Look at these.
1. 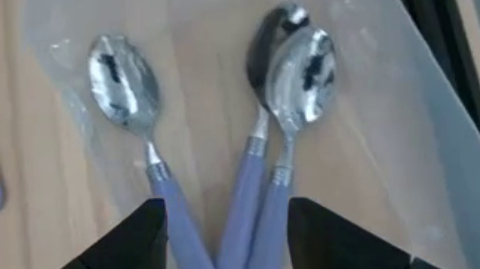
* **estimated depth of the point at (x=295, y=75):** 247 millimetres
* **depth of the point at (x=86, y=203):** 247 millimetres
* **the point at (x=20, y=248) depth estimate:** 239 millimetres
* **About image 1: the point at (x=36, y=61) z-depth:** 258 millimetres
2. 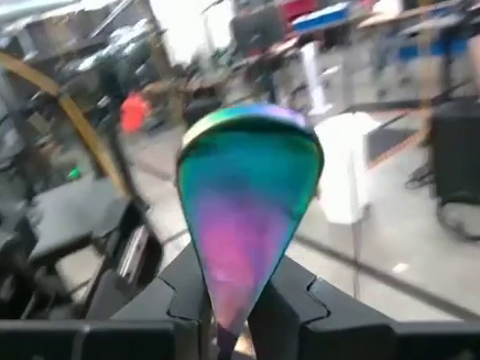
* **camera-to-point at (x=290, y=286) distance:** 72 millimetres
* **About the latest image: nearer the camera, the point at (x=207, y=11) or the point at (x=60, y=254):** The point at (x=60, y=254)
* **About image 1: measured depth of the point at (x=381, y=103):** 272 millimetres
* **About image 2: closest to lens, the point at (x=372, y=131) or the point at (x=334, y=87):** The point at (x=372, y=131)
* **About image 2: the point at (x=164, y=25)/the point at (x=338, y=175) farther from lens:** The point at (x=164, y=25)
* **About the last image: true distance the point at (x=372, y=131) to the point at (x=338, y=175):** 1744 millimetres
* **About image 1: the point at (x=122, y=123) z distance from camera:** 245 millimetres
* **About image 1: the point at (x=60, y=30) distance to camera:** 262 millimetres
